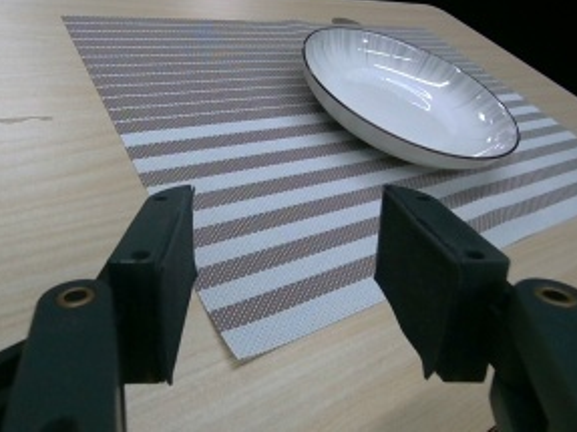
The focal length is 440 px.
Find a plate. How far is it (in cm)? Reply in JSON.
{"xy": [399, 95], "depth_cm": 39.3}
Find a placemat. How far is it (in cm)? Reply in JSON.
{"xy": [228, 131], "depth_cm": 29.1}
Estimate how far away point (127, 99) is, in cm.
28.8
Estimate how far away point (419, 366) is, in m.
0.20
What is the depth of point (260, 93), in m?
0.34
